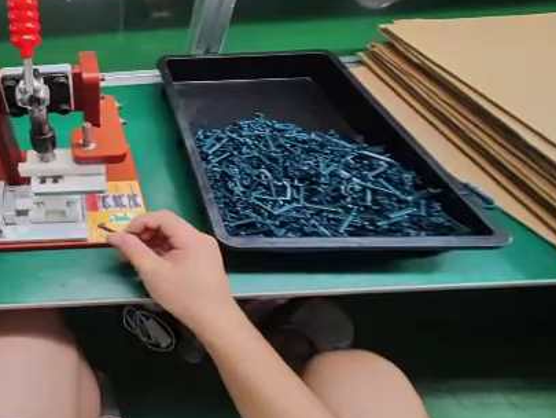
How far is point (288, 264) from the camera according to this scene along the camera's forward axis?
0.538 metres

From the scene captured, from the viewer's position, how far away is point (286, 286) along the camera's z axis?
558mm

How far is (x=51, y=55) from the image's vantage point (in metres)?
0.992

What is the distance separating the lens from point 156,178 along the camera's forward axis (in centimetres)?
57.0

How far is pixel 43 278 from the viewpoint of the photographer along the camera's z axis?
0.431 meters

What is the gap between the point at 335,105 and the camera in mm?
713

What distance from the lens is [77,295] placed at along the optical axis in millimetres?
442
